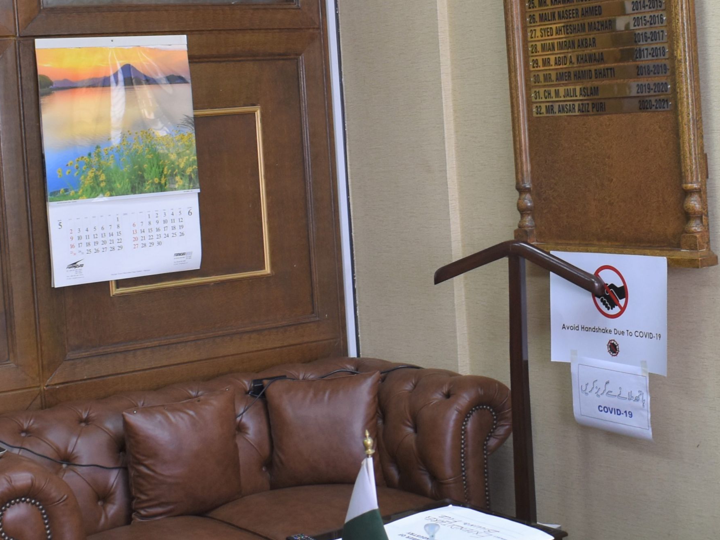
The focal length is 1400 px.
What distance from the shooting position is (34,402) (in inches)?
173

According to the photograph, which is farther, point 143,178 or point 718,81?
point 143,178

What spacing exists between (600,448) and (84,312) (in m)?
1.67

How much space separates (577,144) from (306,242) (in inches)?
51.6

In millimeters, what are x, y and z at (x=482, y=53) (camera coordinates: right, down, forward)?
(376, -665, 4243)

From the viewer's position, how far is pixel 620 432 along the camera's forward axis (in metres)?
3.88

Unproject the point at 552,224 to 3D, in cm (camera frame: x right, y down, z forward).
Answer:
(55, -13, 397)

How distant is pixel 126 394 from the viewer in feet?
14.4

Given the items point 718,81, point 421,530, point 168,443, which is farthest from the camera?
point 168,443

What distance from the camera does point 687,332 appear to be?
3.66 meters

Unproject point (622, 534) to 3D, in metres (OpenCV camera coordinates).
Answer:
(0.74, 0.74, 3.94)

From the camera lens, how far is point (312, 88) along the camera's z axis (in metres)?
4.82

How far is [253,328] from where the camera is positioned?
4.77 metres

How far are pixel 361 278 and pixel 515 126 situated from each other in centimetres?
108

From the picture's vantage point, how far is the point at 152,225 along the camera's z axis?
178 inches

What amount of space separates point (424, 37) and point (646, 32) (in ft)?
3.36

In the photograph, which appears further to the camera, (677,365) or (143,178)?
(143,178)

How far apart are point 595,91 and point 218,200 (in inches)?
58.3

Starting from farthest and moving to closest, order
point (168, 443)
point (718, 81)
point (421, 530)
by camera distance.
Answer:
1. point (168, 443)
2. point (718, 81)
3. point (421, 530)

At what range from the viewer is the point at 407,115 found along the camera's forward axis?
457 centimetres

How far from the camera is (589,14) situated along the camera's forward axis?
3734 millimetres

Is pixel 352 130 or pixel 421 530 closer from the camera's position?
pixel 421 530

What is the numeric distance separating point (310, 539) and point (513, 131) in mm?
1595
